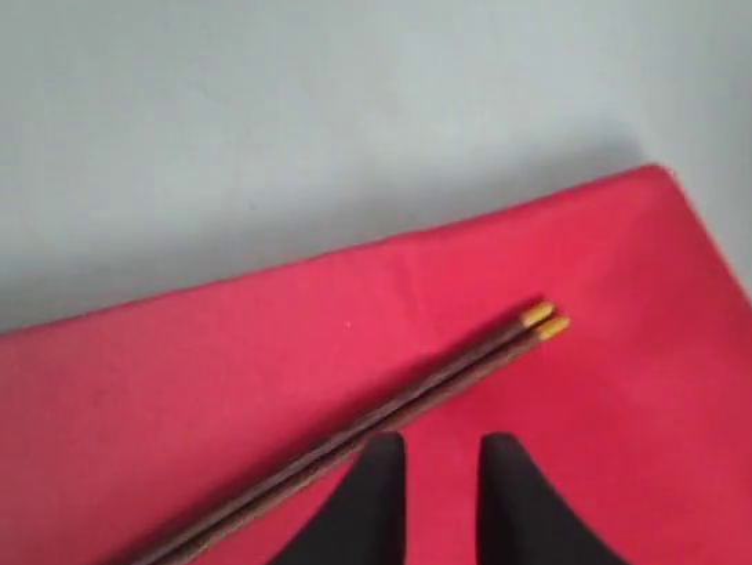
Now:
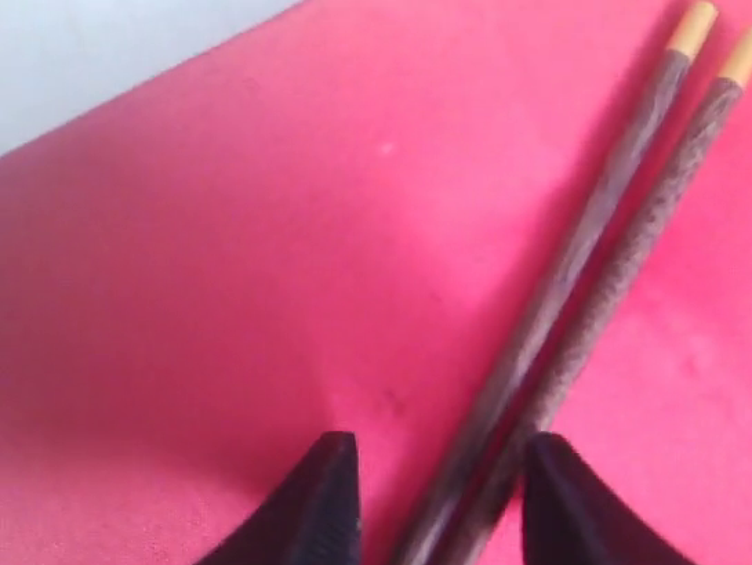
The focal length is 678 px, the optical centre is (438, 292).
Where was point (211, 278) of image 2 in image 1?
[255, 365]
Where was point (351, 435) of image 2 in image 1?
on the gripper
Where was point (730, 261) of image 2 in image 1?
[519, 424]
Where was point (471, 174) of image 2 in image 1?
[396, 346]
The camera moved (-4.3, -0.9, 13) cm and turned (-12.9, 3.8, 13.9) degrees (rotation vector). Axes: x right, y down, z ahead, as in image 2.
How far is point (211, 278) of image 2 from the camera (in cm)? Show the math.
Same point in image 1: (255, 365)
Lens distortion: small
Corrected for the turn = (255, 365) rotated by (12.9, -3.8, -13.9) degrees = (212, 261)
Disparity in y = 261 − 278 = -17 px
Pixels from centre = 261 − 292 = -31 px
Depth = (focal length × move down − pixels from centre × move ahead) / disparity = (678 × (-0.9) − (-31) × 13) / (-17) = (-610.2 − (-403)) / (-17) = -207.2 / (-17) = 12.2 cm
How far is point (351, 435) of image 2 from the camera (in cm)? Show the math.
Same point in image 1: it moves with the camera, so can't triangulate
Estimated depth ≈ 11.4 cm
